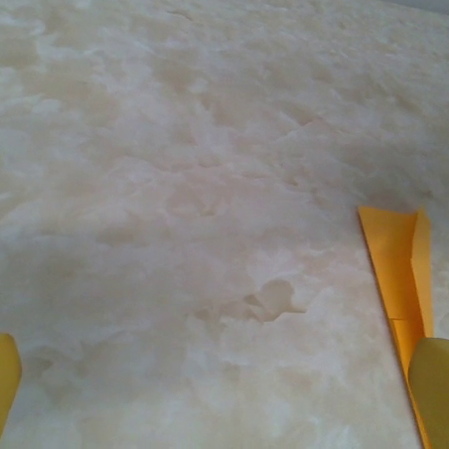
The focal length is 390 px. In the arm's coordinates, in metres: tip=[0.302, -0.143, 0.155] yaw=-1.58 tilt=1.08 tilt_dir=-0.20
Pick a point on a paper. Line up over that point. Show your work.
Paper: pixel (397, 237)
Where the gripper would land: (123, 421)
Gap right in the image ≈ 0.212 m
Gap up in the image ≈ 0.147 m
Image right, in the arm's axes = (cos(yaw), sin(yaw)) = (cos(-1.58), sin(-1.58)) = (-0.009, -1.000)
Image up, in the arm's axes = (-sin(yaw), cos(yaw)) = (1.000, -0.009)
Move = gap right · image right + gap up · image up = 0.212 · (-0.009, -1.000) + 0.147 · (1.000, -0.009) = (0.145, -0.213) m
Goal = tip + move = (0.302, -0.143) + (0.145, -0.213) = (0.447, -0.356) m
Distance to move = √(0.145² + (-0.213)²) = 0.258 m
Already lined up (within 0.02 m)? 0.258 ≥ 0.02, so no
